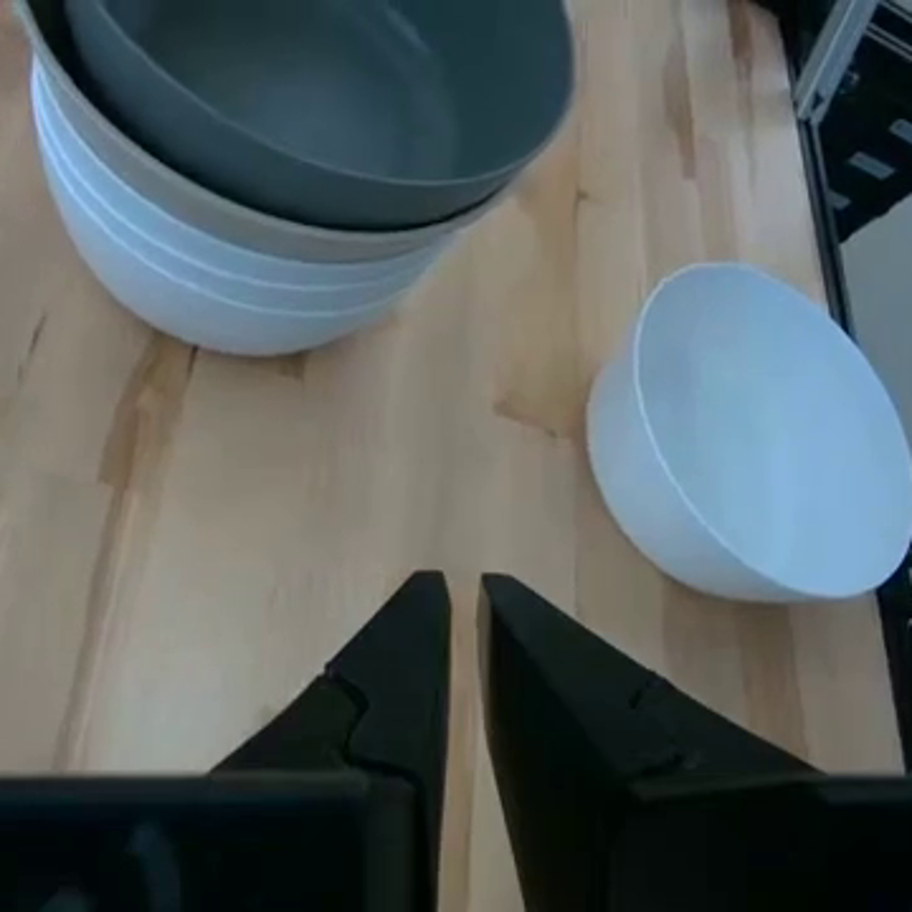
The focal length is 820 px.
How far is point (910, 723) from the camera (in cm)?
39.7
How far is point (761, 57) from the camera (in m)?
0.59
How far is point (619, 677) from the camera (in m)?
0.07
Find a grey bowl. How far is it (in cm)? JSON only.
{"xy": [358, 112], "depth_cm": 29.6}
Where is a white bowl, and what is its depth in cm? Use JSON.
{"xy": [751, 457], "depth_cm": 41.6}
